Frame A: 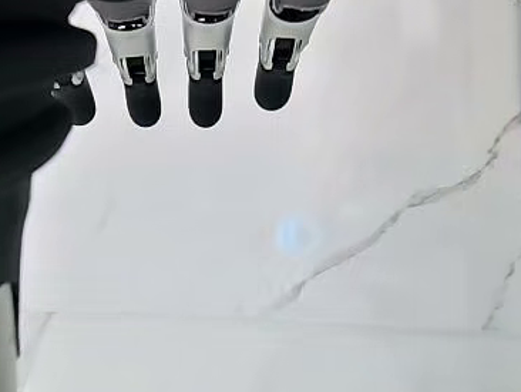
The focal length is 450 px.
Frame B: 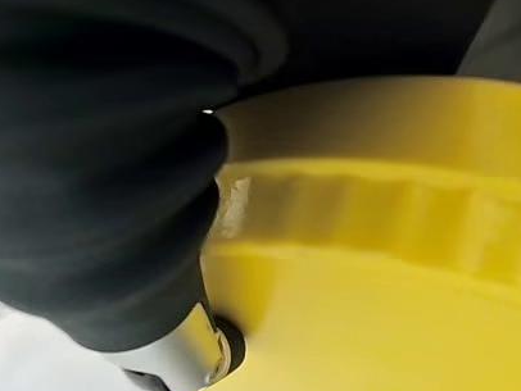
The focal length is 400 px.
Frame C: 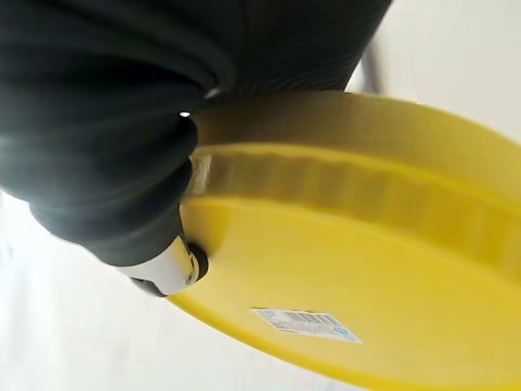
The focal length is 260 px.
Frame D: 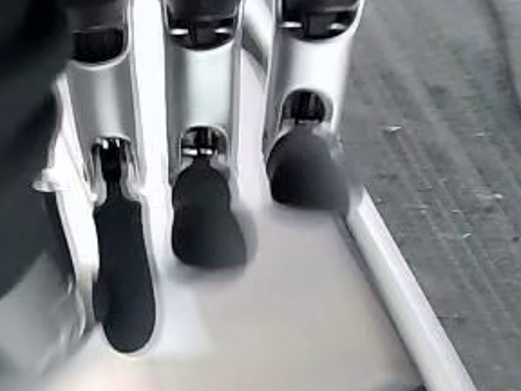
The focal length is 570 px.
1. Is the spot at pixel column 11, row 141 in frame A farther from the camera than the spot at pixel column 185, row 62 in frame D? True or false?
false
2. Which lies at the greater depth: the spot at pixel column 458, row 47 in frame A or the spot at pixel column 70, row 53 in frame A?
spot at pixel column 458, row 47 in frame A
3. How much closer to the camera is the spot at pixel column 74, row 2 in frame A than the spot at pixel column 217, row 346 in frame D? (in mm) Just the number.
121
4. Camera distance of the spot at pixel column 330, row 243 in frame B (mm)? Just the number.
66
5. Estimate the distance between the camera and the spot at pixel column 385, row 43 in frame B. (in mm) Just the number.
83
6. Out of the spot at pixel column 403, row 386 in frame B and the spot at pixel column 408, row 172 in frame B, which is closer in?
spot at pixel column 408, row 172 in frame B
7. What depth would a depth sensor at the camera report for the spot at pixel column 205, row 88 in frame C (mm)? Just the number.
58
